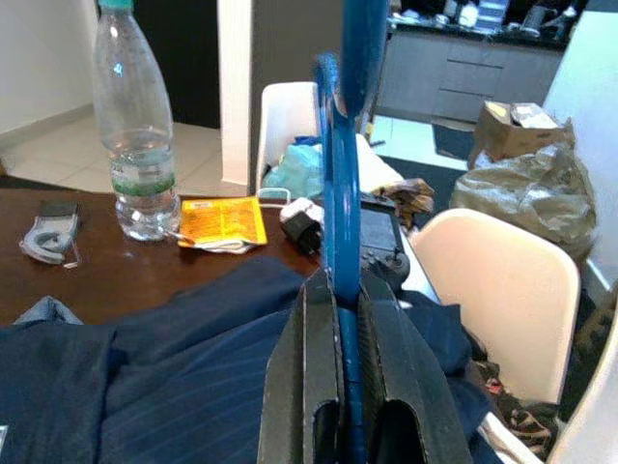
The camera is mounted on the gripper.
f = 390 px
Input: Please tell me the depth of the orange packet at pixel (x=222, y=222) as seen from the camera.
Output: Approximately 564 mm.
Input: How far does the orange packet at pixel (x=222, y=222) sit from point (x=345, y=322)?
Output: Approximately 494 mm.
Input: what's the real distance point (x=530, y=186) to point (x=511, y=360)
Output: Approximately 1023 mm.
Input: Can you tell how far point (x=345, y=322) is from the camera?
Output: Approximately 89 mm.
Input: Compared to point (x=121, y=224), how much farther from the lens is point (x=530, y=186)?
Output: Approximately 920 mm.
